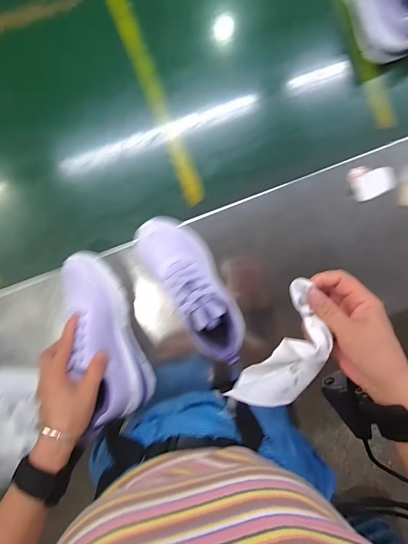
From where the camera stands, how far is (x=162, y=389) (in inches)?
22.53

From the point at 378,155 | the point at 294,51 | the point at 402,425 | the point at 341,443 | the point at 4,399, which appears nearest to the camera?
the point at 402,425

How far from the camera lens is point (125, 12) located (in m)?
0.518

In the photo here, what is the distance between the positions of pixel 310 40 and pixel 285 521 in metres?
1.103

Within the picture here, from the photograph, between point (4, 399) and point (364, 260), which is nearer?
point (4, 399)

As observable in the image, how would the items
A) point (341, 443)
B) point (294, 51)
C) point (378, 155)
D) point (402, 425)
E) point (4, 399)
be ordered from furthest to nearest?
point (341, 443) > point (294, 51) > point (378, 155) > point (4, 399) > point (402, 425)

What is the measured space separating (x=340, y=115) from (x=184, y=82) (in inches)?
20.79

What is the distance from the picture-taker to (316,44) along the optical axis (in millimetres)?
944

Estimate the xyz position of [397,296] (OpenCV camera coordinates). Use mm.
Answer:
(318, 40, 558)

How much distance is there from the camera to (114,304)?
451 mm

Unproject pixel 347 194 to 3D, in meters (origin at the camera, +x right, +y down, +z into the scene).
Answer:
(0.233, -0.126, 0.550)

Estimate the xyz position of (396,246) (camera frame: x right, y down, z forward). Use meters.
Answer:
(0.318, -0.042, 0.562)

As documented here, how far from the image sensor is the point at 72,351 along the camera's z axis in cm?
40.5

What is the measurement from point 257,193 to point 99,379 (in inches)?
13.86

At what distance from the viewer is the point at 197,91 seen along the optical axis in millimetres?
986

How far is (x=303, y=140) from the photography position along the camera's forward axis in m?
0.556

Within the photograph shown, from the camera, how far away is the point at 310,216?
54.6cm

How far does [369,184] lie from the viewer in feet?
1.797

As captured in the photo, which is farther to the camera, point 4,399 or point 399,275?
point 399,275

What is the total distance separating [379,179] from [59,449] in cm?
58.2

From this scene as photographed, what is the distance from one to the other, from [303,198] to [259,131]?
0.439 ft

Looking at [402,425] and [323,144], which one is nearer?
[402,425]

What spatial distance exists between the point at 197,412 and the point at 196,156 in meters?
0.386
